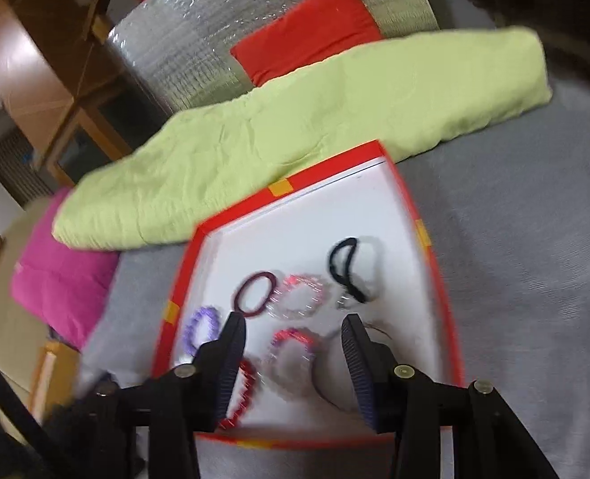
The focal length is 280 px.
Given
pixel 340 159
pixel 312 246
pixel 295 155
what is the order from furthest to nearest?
pixel 295 155 → pixel 340 159 → pixel 312 246

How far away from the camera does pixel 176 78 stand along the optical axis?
0.768 m

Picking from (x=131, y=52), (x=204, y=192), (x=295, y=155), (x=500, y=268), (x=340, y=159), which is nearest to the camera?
(x=500, y=268)

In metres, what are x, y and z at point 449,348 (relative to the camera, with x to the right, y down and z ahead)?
(0.093, 0.065, 0.136)

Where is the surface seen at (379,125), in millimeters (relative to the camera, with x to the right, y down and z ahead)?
(95, -128, 278)

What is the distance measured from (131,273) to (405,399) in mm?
511

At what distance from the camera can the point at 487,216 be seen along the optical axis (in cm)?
18.8

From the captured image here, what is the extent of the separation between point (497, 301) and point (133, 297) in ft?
1.575

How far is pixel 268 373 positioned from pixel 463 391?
0.515ft

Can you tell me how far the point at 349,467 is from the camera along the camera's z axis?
12.3 cm

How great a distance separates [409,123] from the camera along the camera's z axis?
0.860 ft

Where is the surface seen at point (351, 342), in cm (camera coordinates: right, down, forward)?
(2.3, 4.1, 10.2)

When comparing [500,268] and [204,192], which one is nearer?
[500,268]

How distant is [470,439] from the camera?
0.160 ft

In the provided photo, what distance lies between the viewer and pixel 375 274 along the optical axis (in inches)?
8.07

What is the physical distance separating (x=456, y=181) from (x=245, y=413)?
27.5 cm

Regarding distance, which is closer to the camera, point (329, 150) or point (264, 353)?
point (264, 353)

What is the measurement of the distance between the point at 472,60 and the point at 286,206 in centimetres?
29.6

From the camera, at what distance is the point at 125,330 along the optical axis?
0.349 meters

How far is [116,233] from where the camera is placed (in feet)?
1.278

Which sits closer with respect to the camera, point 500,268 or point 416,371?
point 416,371

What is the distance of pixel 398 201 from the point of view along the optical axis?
9.35 inches

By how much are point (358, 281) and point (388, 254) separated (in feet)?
0.106
